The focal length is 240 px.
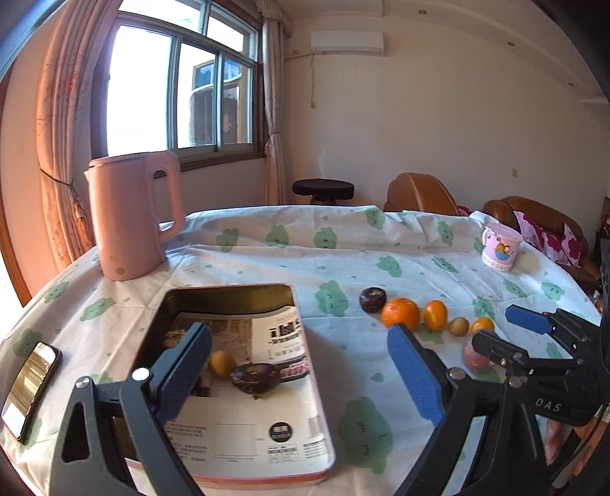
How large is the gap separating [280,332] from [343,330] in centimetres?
7.1

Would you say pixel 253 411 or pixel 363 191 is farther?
pixel 363 191

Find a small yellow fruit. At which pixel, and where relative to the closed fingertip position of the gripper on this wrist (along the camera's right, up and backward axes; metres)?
(222,363), offset (-0.067, -0.056, -0.054)

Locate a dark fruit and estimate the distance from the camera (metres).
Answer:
(256,376), 0.170 metres

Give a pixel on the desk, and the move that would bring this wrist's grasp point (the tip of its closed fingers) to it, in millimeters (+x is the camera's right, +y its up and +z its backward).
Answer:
(267, 263), offset (-51, 31, -251)

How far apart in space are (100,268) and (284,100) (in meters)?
2.628

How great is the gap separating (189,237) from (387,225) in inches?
16.16

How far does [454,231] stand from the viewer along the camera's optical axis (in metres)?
0.461

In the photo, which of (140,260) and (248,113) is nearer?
(140,260)

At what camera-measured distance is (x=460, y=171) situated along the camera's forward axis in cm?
198.6

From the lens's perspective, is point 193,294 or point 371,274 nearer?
point 193,294

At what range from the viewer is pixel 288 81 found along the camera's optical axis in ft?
6.815

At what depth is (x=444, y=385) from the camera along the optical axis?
62 mm

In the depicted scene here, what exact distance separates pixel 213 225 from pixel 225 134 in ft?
5.698

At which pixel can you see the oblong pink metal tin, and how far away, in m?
(254, 419), 0.156 m

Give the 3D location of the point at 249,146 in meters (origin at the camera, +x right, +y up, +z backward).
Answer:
(-0.480, 1.133, -2.082)

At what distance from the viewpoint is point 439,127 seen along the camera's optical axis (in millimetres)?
1864

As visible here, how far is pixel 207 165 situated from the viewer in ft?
4.856

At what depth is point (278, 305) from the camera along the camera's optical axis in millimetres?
271

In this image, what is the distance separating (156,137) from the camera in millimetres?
1090

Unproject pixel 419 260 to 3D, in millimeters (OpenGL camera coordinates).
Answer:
(235, 1, -409)
